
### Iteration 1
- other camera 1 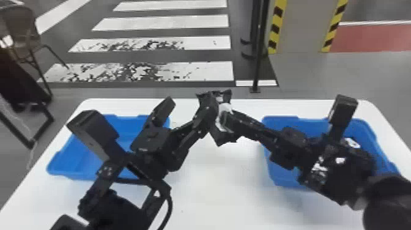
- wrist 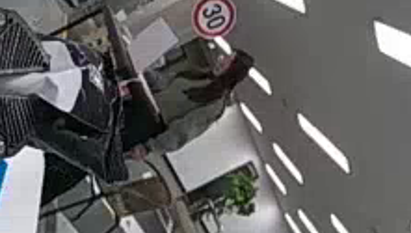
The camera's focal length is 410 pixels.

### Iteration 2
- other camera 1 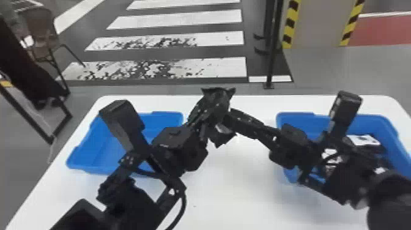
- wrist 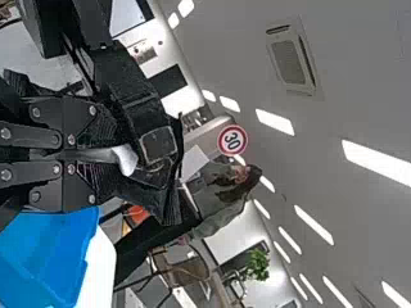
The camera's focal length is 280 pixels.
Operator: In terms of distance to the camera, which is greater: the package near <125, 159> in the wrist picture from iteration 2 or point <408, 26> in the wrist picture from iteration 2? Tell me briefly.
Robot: Farther: point <408, 26> in the wrist picture from iteration 2
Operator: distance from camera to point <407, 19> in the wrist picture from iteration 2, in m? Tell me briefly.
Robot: Maybe 1.71 m.
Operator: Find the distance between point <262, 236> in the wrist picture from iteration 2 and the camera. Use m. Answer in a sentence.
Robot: I'd estimate 7.83 m.
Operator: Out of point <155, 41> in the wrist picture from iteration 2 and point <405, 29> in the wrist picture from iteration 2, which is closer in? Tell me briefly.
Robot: Closer: point <405, 29> in the wrist picture from iteration 2
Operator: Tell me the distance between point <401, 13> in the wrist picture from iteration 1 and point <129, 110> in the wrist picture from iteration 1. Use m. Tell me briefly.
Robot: Estimated: 1.96 m.
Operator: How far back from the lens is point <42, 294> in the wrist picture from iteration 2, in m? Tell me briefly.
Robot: Maybe 0.37 m.
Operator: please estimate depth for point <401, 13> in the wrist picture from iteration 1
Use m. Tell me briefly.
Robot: About 2.81 m.
